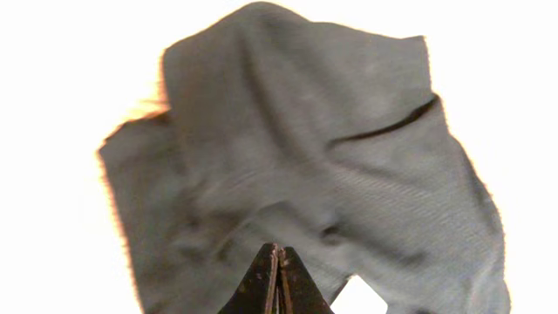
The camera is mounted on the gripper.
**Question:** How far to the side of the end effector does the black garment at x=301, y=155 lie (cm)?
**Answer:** right by 1.2

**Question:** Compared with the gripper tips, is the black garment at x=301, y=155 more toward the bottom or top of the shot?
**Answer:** top

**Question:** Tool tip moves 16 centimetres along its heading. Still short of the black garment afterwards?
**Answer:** no

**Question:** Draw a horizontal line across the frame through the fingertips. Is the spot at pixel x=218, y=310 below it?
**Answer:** yes

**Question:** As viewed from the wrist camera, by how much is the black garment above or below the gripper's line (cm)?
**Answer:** up by 0.3

